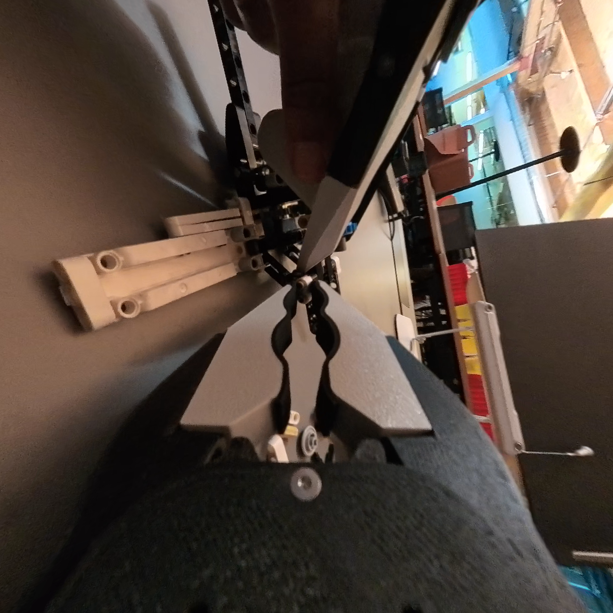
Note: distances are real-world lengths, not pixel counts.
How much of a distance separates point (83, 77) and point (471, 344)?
186.4 centimetres

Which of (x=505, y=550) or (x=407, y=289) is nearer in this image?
(x=505, y=550)

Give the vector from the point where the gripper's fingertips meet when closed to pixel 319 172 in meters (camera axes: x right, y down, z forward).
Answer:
(0.005, -0.044, -0.041)

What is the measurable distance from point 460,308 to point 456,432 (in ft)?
5.95

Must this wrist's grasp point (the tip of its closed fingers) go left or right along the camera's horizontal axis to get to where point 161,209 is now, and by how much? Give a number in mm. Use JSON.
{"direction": "left", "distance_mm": 66}

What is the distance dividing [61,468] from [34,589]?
1.10 inches

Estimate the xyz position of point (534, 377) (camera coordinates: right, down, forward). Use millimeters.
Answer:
(323, 101, 365)

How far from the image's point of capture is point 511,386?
1.202 ft

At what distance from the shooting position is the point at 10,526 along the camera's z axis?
0.217ft

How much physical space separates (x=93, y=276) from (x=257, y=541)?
0.09 meters

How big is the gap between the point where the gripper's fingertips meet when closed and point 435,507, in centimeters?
12.0

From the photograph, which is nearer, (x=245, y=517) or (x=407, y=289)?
(x=245, y=517)

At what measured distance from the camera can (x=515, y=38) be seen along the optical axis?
15.523ft

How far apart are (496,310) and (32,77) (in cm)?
49.6

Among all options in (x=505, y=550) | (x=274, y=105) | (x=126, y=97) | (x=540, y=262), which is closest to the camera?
(x=505, y=550)

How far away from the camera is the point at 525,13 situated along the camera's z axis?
4605 mm

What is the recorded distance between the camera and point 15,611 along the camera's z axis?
65mm

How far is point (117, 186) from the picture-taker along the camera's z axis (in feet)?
0.33

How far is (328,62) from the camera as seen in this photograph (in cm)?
9.0

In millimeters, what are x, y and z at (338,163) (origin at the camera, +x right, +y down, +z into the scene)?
(13, -56, 101)

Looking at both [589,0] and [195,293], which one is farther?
[589,0]

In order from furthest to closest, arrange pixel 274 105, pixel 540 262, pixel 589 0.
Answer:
pixel 589 0, pixel 540 262, pixel 274 105

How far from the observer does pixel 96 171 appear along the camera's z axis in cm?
9.6

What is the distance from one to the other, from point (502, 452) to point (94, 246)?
0.49 meters

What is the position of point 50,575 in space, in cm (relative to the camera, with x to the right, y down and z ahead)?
(-4.2, 4.4, 4.2)

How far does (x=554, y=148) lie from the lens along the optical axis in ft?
14.78

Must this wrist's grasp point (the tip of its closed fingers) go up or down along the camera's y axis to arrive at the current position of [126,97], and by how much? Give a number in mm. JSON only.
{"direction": "up", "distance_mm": 76}
